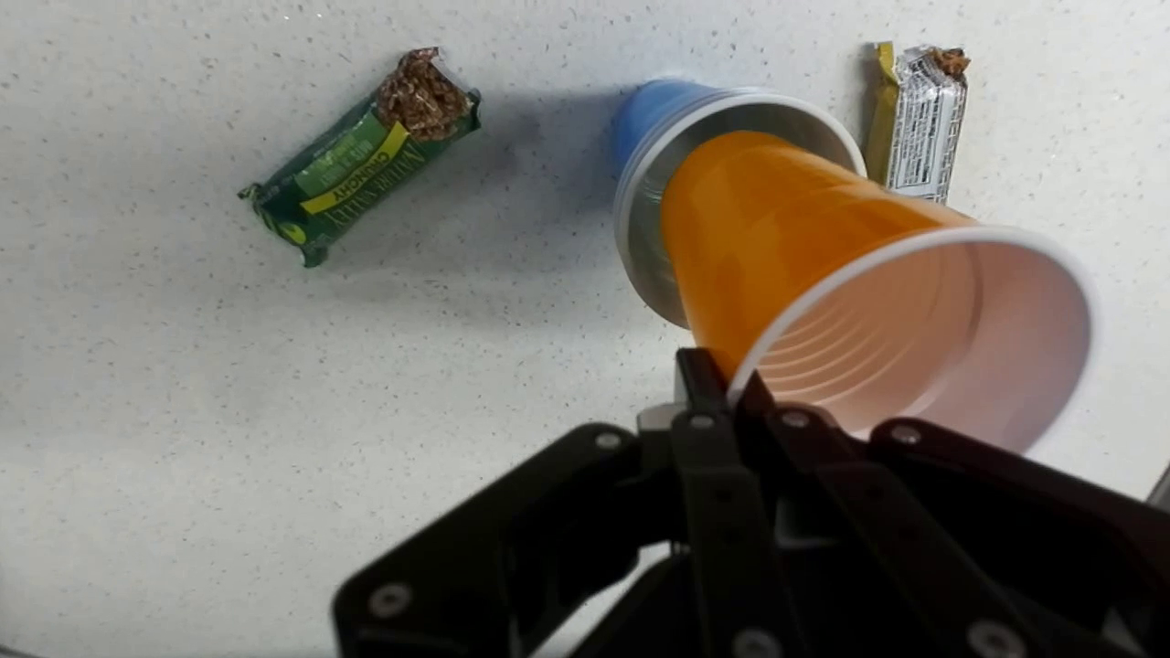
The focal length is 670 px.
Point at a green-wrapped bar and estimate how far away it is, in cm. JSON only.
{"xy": [356, 168], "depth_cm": 32.2}
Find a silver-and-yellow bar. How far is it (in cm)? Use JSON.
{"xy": [920, 132], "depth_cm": 34.2}
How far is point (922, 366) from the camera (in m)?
0.207
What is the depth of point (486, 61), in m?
0.328
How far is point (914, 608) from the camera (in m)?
0.076
